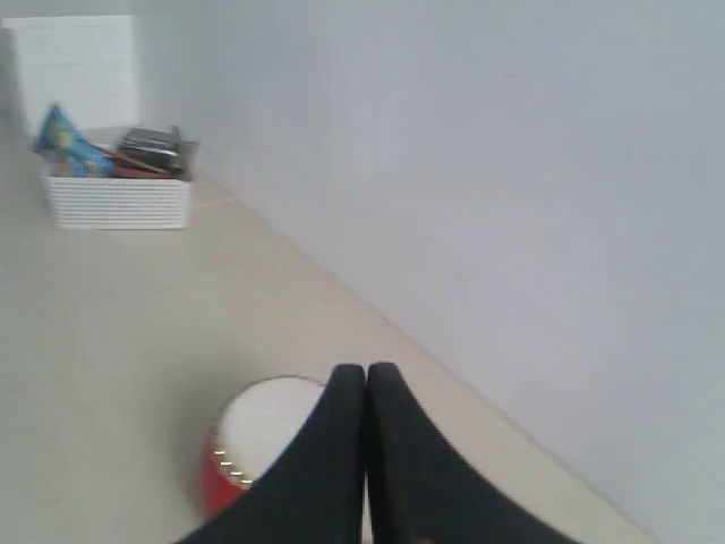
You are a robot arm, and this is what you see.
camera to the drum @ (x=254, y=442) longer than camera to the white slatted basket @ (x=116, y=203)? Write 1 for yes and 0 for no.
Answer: 0
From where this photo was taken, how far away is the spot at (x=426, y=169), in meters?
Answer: about 0.618 meters
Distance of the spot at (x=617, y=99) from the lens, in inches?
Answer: about 16.9 inches
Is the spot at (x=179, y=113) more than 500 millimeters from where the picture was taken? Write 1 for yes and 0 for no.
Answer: 1
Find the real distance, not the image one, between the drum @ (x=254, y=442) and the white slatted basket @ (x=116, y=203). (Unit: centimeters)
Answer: about 56.9 centimeters
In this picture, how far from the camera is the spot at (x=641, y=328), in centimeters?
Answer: about 46.9 centimeters
